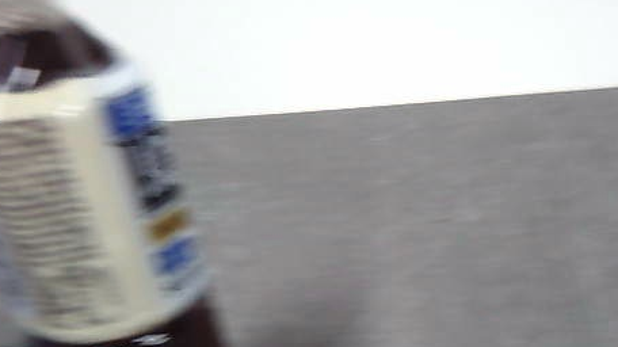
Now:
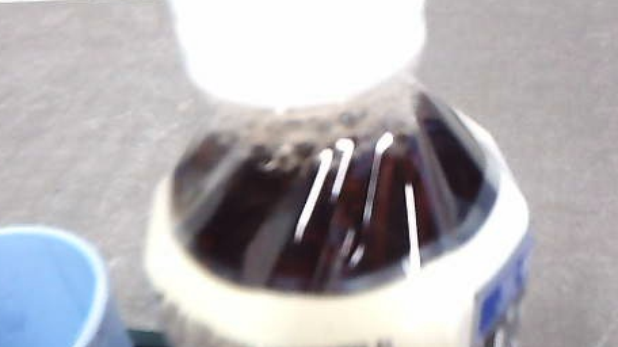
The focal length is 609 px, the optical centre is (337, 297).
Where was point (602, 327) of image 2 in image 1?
[366, 310]
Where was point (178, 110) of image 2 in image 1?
hidden
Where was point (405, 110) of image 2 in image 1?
[58, 17]
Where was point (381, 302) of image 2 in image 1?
[39, 96]
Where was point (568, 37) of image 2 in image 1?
[356, 143]
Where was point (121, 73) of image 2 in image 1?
out of view
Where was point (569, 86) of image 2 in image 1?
[355, 171]
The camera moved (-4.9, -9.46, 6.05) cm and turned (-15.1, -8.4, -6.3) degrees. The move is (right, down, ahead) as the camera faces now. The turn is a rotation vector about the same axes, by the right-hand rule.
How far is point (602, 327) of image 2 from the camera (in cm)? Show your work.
Same point in image 1: (366, 310)
Lens distortion: small
Corrected for the turn = (366, 310) rotated by (15.1, 8.4, 6.3) degrees = (467, 154)
Parallax in y = 154 − 327 = -173 px
Pixels from centre = 154 − 297 = -143 px
Depth = (focal length × move down − pixels from centre × move ahead) / parallax = (609 × (-9.46) − (-143) × 6.05) / (-173) = (-5761.14 − (-865.15)) / (-173) = -4895.99 / (-173) = 28.3 cm
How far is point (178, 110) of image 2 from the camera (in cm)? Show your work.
Same point in image 1: hidden, so can't triangulate
Depth by eye ≈ 45.0 cm
